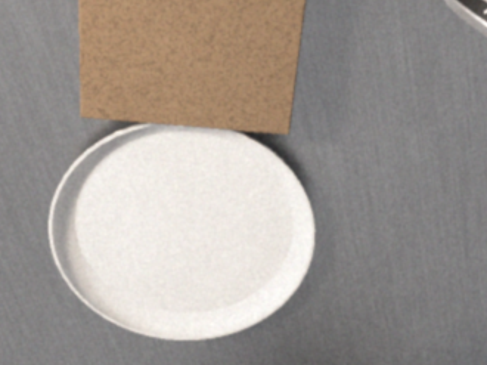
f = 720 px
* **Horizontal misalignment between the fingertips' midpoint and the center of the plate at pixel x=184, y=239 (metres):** 0.122 m
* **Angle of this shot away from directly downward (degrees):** 30°
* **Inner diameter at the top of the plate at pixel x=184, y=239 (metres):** 0.136 m
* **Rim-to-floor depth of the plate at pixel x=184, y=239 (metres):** 0.010 m
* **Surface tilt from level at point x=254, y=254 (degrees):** 0°
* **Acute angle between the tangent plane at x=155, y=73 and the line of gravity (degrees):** 90°
